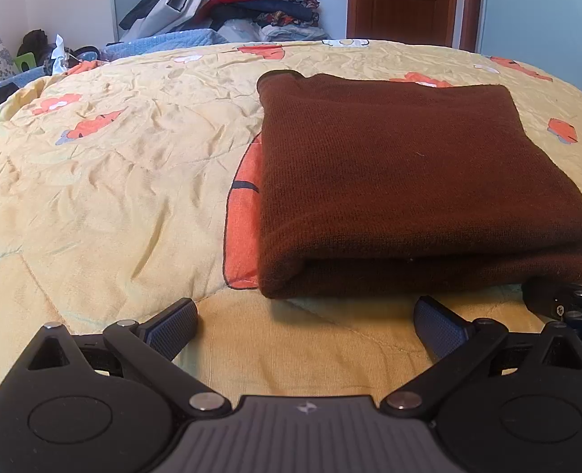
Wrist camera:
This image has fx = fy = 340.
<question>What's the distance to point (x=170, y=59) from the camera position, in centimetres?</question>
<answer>about 56.3cm</answer>
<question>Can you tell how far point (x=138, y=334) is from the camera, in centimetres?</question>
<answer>about 9.7cm</answer>
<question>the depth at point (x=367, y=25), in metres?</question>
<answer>about 2.072m</answer>
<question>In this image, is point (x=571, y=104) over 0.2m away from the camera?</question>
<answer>yes</answer>
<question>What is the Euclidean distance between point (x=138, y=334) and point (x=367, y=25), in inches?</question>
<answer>about 102.2in</answer>
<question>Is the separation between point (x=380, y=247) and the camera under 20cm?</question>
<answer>yes</answer>
